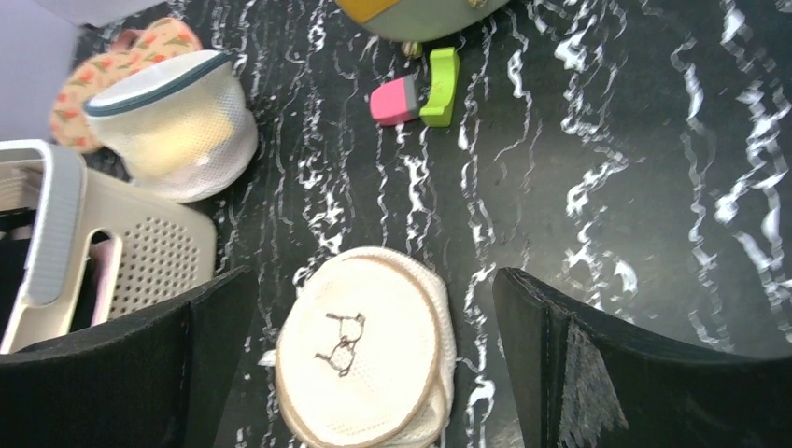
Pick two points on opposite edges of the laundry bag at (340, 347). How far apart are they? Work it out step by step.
Physical size ≈ 16.7 cm
Opposite edges: (276, 347), (455, 347)
Size in the image = 455 − 276 = 179 px
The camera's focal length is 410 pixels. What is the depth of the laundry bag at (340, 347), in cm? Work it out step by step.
Depth = focal length × physical size ÷ size in the image = 410 × 16.7 ÷ 179 = 38.3 cm
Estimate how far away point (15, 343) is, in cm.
29.1
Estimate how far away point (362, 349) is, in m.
0.353
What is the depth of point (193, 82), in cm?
42.2
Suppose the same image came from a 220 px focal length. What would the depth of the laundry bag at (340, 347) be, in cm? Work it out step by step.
Depth = focal length × physical size ÷ size in the image = 220 × 16.7 ÷ 179 = 20.5 cm
